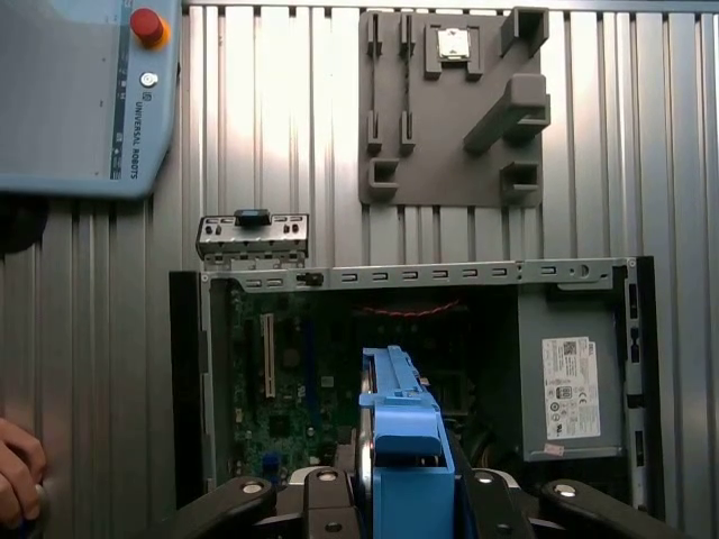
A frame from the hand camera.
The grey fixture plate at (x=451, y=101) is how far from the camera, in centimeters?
Roughly 49.6 cm.
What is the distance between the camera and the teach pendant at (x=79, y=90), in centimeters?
Roughly 45.4 cm.
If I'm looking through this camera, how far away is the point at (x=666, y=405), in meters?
Roughly 0.504 m.
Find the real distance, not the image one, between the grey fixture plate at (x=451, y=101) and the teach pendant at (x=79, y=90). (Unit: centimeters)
Roughly 39.5 cm.
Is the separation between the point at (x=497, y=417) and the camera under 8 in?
Nope.
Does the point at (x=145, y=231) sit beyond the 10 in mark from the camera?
Yep.
